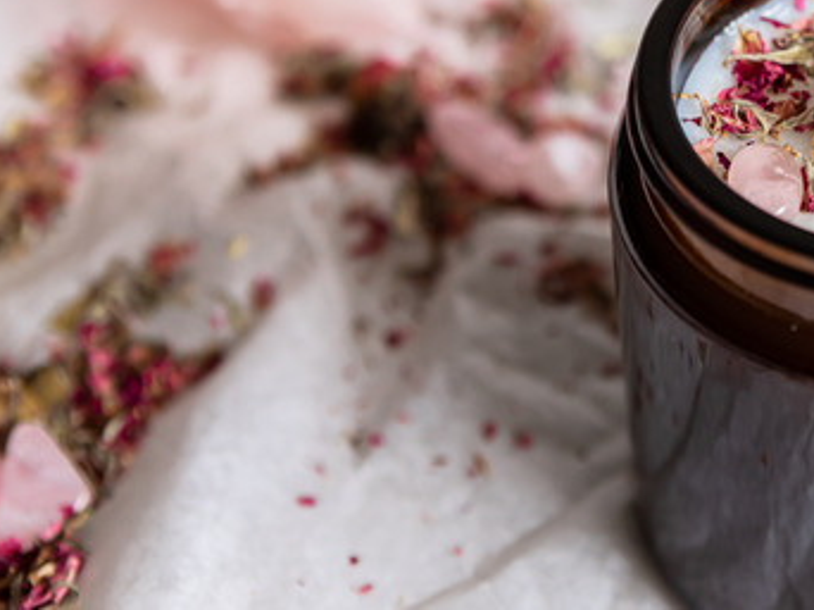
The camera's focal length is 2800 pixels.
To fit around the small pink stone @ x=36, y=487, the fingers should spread 1.2 centimetres.
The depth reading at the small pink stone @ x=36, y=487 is 36.2 centimetres.
